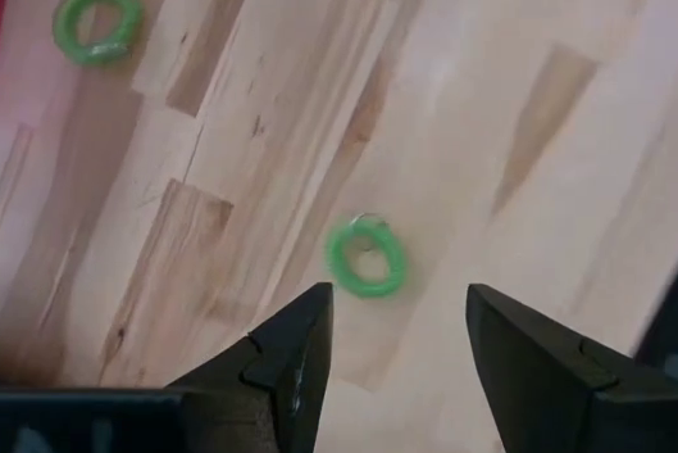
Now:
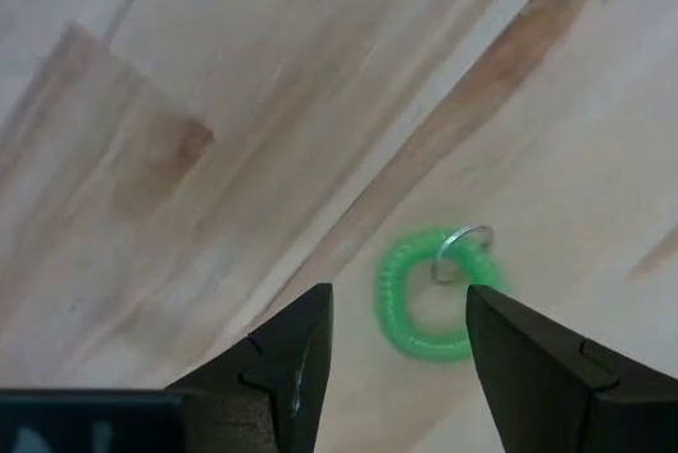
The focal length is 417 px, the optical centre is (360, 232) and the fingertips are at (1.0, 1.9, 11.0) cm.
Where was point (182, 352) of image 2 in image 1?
[241, 321]
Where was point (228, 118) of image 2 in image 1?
[237, 195]
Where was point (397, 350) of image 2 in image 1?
[355, 296]
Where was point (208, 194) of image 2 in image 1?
[236, 233]
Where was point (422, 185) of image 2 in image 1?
[336, 199]
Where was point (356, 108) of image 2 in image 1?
[294, 172]
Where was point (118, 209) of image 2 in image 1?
[199, 251]
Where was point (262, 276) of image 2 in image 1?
[270, 271]
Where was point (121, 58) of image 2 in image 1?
[191, 185]
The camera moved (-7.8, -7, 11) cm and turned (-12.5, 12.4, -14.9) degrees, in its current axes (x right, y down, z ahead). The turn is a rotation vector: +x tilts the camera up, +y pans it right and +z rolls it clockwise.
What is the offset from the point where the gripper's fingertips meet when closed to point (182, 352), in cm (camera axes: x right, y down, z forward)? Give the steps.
Match in image 1: (241, 321)
Lens distortion: small
With the camera's turn undone = (241, 321) rotated by (12.5, -12.4, 14.9) degrees = (130, 185)
Disparity in y = 185 - 352 = -167 px
Pixels from centre = 185 - 232 = -47 px
Depth = (focal length · move down - pixels from centre · move ahead) / disparity = (417 · (-7) - (-47) · 11) / (-167) = (-2919 - (-517)) / (-167) = -2402 / (-167) = 14.4 cm
Right of the camera = (x - centre x) · depth / focal length = (182 - 360) · 14.4 / 417 = -6.1 cm
Down from the camera = (y - centre y) · depth / focal length = (352 - 232) · 14.4 / 417 = 4.1 cm
From the fingertips = (right, down, depth) - fingertips = (-6.1, 4.1, 14.4) - (1.0, 1.9, 11.0) = (-7.1, 2.2, 3.4) cm
Would closing now pinch that exact spot? no
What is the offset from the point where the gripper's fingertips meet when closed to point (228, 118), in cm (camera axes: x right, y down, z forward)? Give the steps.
Match in image 1: (237, 195)
Lens distortion: small
With the camera's turn undone = (237, 195) rotated by (12.5, -12.4, 14.9) degrees = (150, 44)
Disparity in x = 150 - 228 = -78 px
Pixels from centre = 150 - 360 = -210 px
Depth = (focal length · move right - pixels from centre · move ahead) / disparity = (417 · (-7.8) - (-210) · 11) / (-78) = (-3252.6 - (-2310)) / (-78) = -942.6 / (-78) = 12.1 cm
Right of the camera = (x - centre x) · depth / focal length = (228 - 360) · 12.1 / 417 = -3.8 cm
Down from the camera = (y - centre y) · depth / focal length = (118 - 232) · 12.1 / 417 = -3.3 cm
From the fingertips = (right, down, depth) - fingertips = (-3.8, -3.3, 12.1) - (1.0, 1.9, 11.0) = (-4.8, -5.2, 1.1) cm
Would closing now pinch that exact spot? no
